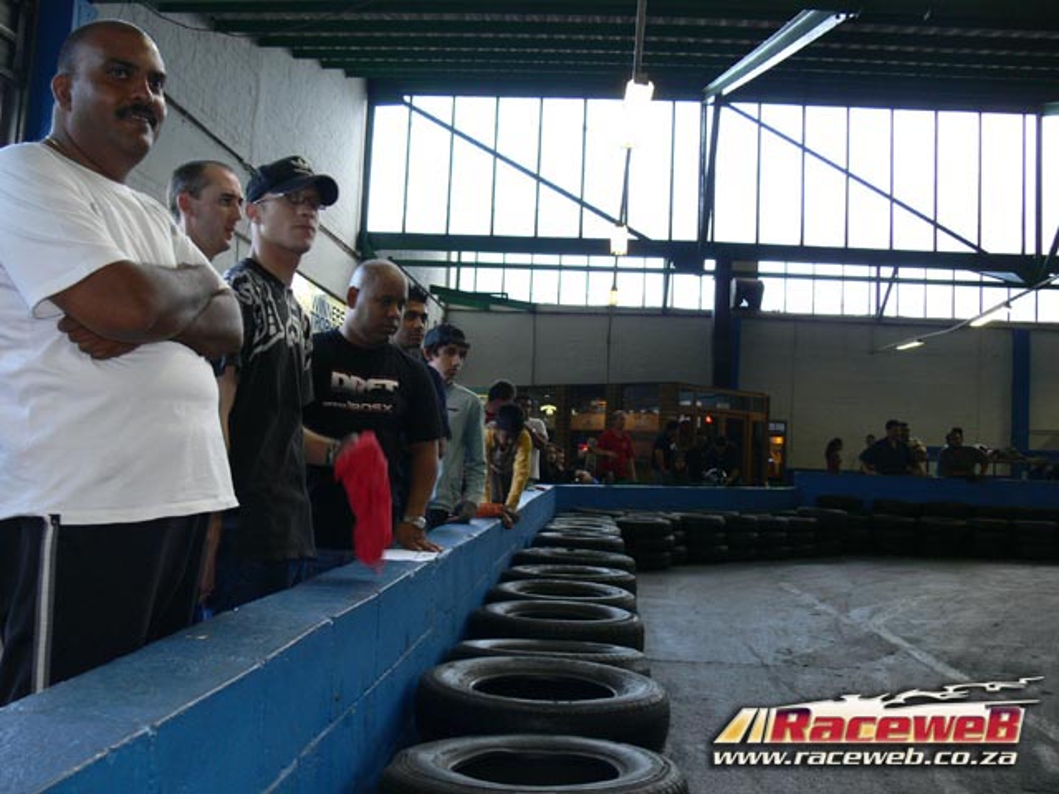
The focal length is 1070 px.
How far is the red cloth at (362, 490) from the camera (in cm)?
265.0
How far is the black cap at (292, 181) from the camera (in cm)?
273.0
